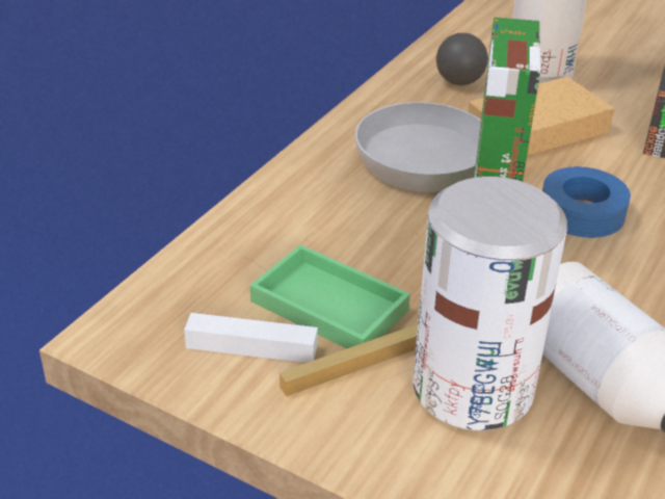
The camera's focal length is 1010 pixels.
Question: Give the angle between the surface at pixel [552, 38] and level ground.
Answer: Around 90 deg

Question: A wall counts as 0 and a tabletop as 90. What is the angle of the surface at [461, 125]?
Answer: Around 22 deg

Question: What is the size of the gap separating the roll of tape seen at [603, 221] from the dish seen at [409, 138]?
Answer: Around 44 millimetres

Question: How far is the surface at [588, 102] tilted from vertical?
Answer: Around 90 deg

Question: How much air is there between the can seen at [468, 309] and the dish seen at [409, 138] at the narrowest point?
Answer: Around 154 millimetres

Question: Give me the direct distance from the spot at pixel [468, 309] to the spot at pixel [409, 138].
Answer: Around 301 millimetres

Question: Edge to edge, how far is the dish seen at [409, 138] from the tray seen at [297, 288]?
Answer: Around 100 millimetres

